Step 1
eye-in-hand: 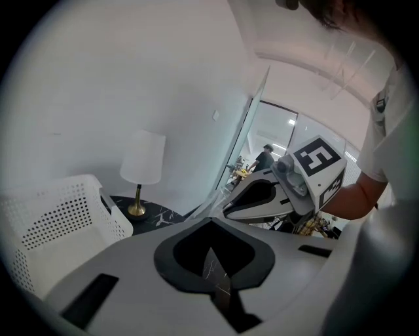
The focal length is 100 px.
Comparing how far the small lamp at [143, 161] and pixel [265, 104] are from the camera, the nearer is the small lamp at [143, 161].
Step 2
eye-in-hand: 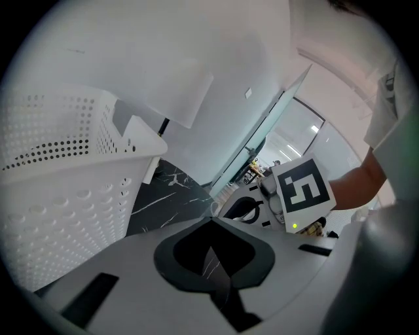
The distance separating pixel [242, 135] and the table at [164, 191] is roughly 1.312 m.
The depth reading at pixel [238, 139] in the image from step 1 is 1.647 m.
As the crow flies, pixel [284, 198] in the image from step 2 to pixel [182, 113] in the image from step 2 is 0.279 m.
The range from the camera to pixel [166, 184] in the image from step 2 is 0.341 m.
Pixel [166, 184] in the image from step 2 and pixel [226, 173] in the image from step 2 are 1.399 m apart.
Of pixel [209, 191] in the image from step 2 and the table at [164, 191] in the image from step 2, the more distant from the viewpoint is pixel [209, 191] in the image from step 2.
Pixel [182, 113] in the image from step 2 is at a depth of 0.238 m.
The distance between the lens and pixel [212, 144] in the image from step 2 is 0.970 m.
